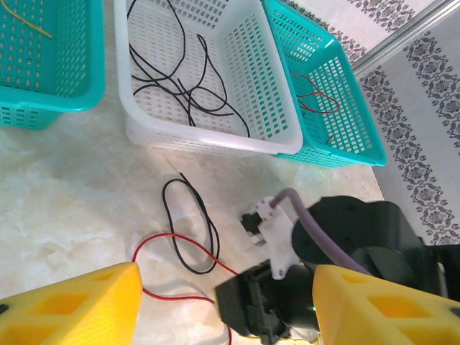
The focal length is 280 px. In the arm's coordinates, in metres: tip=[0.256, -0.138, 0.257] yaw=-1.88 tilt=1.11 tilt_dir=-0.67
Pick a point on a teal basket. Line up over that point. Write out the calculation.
Teal basket: pixel (52, 77)
Where the gripper would land: (76, 318)
Error right in the image ≈ -0.097 m
Error up in the image ≈ 0.252 m
Image right, in the arm's axes = (cos(yaw), sin(yaw)) = (cos(-1.88), sin(-1.88)) = (-0.304, -0.953)
Image up, in the arm's axes = (-sin(yaw), cos(yaw)) = (0.953, -0.304)
Move = error right × image right + error up × image up = -0.097 × (-0.304, -0.953) + 0.252 × (0.953, -0.304) = (0.270, 0.016) m
Target = tip + move = (0.256, -0.138) + (0.270, 0.016) = (0.526, -0.122) m
Distance to move = √(0.270² + 0.016²) = 0.270 m
Lined up already (within 0.02 m)? 0.270 ≥ 0.02, so no
